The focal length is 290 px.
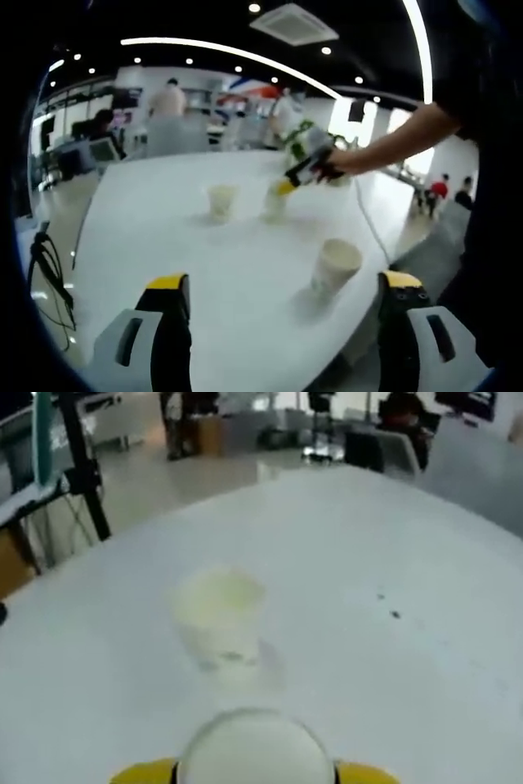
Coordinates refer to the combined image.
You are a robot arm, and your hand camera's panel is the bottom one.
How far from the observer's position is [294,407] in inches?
183.50

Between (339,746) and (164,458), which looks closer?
(339,746)

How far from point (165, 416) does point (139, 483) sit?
169.6cm

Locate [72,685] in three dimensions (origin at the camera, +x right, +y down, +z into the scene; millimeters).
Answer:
(-206, 98, 254)

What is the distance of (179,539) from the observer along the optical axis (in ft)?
1.640

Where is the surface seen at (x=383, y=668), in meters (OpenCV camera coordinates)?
(0.120, 0.075, 0.259)

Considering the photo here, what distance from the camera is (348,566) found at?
1.329 ft

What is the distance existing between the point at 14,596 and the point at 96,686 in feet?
1.211

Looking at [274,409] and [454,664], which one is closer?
[454,664]

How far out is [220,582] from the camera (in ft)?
0.771

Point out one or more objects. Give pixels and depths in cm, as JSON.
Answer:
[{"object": "table", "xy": [458, 643], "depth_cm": 27.7}, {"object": "tripod", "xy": [84, 477], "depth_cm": 55.3}]

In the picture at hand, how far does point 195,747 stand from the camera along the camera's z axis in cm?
8.2

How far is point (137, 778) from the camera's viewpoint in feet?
0.256

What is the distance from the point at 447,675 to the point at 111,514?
11.961 feet

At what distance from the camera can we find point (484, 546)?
19.05 inches

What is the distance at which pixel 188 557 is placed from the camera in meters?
0.444

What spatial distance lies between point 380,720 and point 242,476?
3.921 metres

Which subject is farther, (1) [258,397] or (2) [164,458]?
(2) [164,458]
